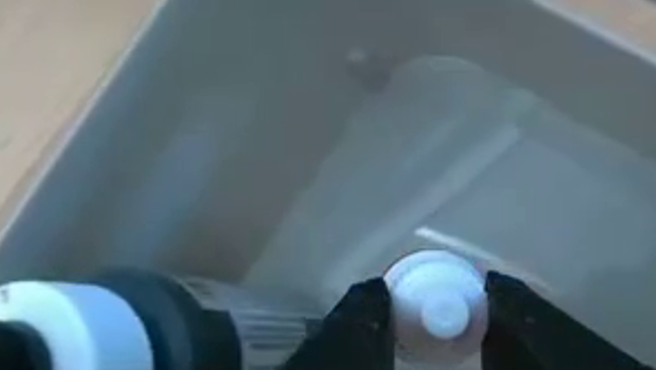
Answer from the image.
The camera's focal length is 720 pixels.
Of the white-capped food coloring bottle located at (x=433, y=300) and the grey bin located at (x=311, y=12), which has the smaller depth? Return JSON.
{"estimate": "white-capped food coloring bottle"}
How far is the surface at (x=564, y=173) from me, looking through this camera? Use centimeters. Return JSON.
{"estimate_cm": 17.3}
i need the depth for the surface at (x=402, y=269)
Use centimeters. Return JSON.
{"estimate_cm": 10.4}
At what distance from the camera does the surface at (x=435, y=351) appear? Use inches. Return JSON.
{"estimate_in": 3.9}
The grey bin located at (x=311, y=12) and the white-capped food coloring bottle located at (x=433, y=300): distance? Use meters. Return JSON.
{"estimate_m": 0.081}
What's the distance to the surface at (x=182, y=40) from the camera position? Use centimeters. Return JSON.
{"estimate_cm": 13.2}
